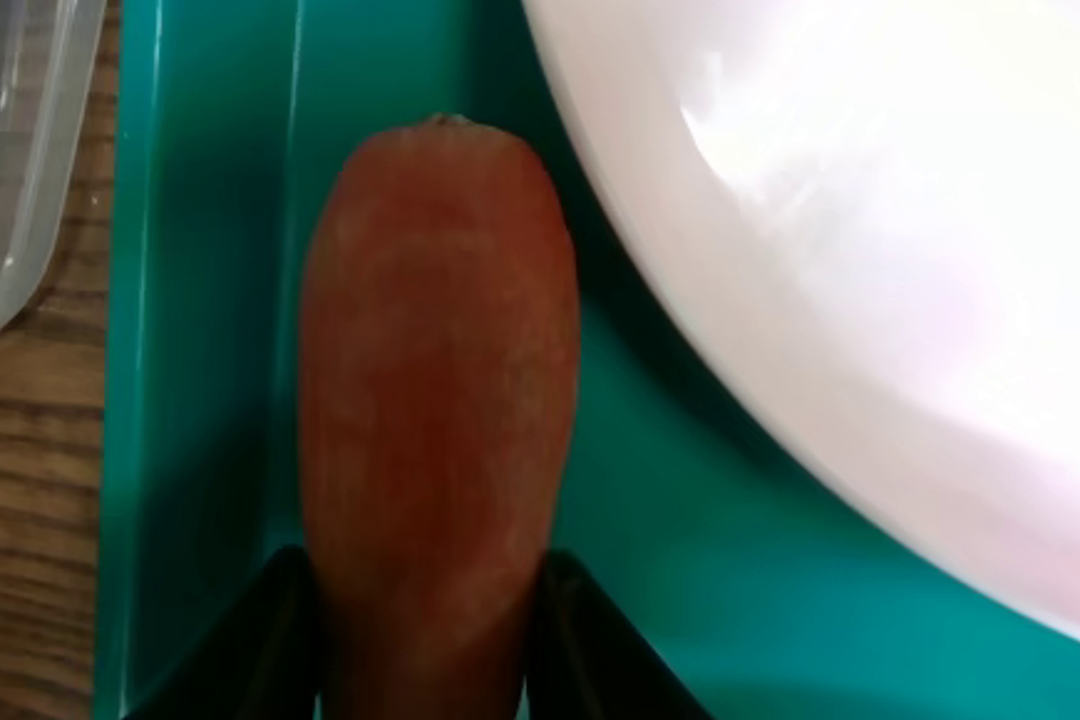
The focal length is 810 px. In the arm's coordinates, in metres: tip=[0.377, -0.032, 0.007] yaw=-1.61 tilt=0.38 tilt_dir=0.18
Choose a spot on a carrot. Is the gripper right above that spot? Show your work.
Carrot: at (440, 326)
Going straight down, the gripper lands at: (416, 588)
Offset right in the picture ≈ 0.004 m
Offset up in the picture ≈ 0.033 m
Picture right, in the arm's axes = (cos(yaw), sin(yaw)) = (cos(-1.61), sin(-1.61)) = (-0.039, -0.999)
Picture up, in the arm's axes = (-sin(yaw), cos(yaw)) = (0.999, -0.039)
Move = offset right × picture right + offset up × picture up = 0.004 × (-0.039, -0.999) + 0.033 × (0.999, -0.039) = (0.033, -0.005) m
Target = tip + move = (0.377, -0.032) + (0.033, -0.005) = (0.410, -0.037) m
Distance to move = √(0.033² + (-0.005)²) = 0.033 m
Lined up (within 0.02 m)? 0.033 ≥ 0.02, so no
